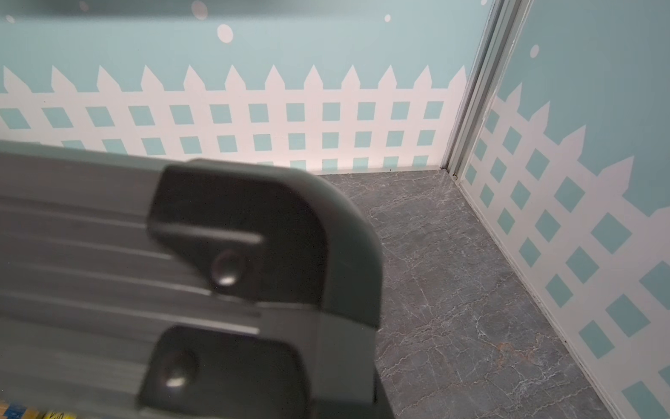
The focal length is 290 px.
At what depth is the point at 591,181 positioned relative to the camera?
324 millimetres

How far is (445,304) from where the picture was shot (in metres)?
0.34

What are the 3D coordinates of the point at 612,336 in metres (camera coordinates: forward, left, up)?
(0.312, -0.301, -0.129)

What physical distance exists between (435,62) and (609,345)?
0.42 meters

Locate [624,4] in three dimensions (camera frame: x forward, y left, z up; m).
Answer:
(0.292, -0.288, 0.189)

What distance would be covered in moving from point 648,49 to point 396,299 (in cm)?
32.8

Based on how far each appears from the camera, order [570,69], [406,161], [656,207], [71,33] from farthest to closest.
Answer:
1. [406,161]
2. [71,33]
3. [570,69]
4. [656,207]

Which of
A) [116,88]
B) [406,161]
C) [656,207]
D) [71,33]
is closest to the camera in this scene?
[656,207]

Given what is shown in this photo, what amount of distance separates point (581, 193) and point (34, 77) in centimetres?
73.5

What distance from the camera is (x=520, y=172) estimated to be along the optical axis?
1.414ft

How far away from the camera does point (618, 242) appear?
300 mm

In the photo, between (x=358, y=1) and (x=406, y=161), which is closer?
(x=358, y=1)

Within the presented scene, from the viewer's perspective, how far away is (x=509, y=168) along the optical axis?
45.3 centimetres

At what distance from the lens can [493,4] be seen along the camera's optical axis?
0.43 m

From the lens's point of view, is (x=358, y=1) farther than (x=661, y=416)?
Yes

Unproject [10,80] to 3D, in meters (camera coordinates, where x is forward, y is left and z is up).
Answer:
(0.401, 0.460, 0.170)

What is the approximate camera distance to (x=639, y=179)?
0.911 ft

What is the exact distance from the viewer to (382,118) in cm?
51.9

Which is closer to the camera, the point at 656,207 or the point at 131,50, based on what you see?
the point at 656,207

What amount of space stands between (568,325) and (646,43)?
29.4cm

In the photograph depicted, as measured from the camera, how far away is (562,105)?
1.174 feet

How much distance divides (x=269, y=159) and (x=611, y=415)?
539 mm

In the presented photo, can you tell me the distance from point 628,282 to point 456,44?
14.55 inches
